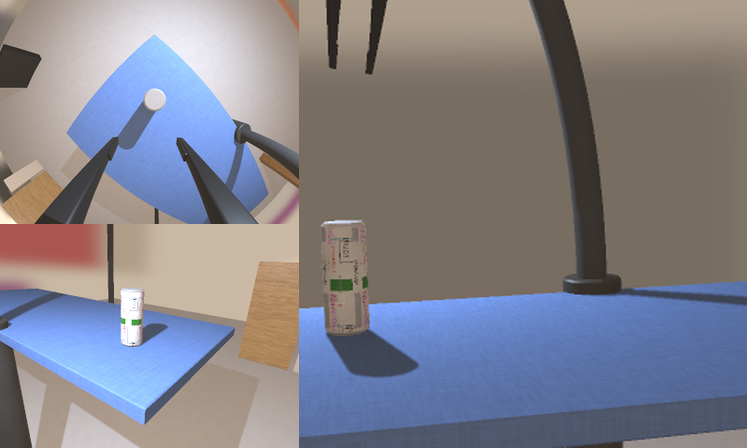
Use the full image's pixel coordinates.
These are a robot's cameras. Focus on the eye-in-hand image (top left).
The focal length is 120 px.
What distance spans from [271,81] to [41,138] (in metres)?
3.77

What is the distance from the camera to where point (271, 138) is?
127.4cm

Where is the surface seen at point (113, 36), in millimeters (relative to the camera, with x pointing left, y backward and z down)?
(422, -1181, -879)

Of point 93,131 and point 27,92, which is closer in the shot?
point 93,131

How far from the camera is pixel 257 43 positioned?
1.10m

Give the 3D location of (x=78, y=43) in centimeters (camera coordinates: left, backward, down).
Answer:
(91.2, -119.6, -87.0)

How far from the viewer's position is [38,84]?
127.1cm

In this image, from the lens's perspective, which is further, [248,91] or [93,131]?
[248,91]

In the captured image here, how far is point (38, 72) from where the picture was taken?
1249 millimetres

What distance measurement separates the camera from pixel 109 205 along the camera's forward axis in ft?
4.84

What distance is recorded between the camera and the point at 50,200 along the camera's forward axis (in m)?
1.10

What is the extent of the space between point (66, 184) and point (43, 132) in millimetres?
951

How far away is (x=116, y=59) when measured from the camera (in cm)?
121.6

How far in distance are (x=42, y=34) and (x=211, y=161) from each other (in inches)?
105.00

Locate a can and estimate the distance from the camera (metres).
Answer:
(154,99), 0.276 metres

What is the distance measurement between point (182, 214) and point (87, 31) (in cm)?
199.6

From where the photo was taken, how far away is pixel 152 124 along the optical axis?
419mm

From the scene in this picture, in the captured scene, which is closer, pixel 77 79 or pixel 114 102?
pixel 114 102
